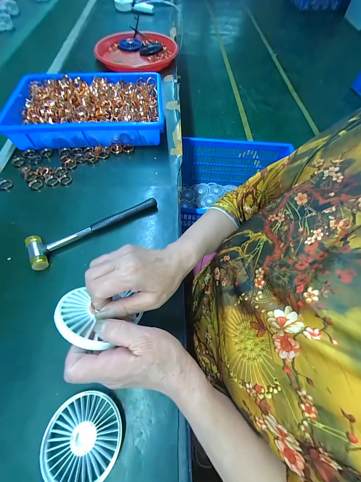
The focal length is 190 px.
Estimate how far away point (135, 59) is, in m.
0.65
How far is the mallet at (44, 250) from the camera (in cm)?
36.4
